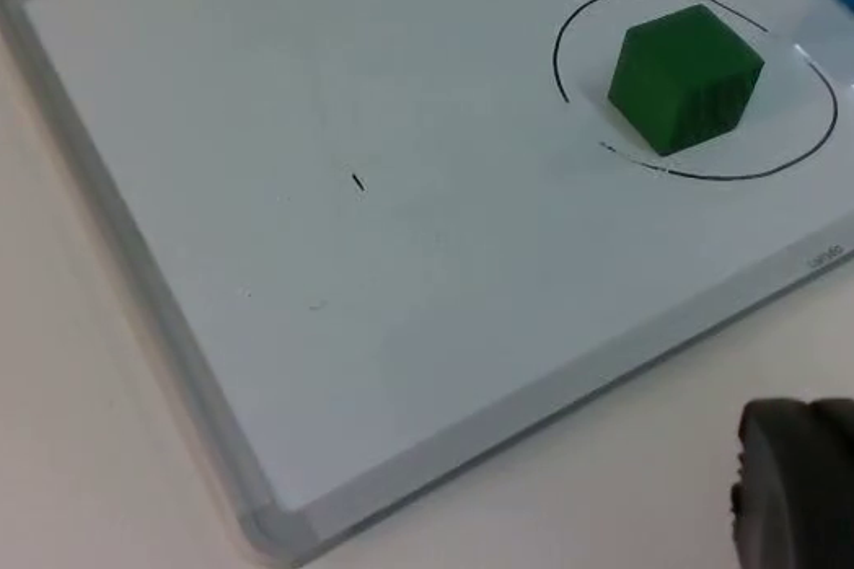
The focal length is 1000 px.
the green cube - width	0.08 metres.
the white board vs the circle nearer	The white board.
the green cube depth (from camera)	0.49 metres.
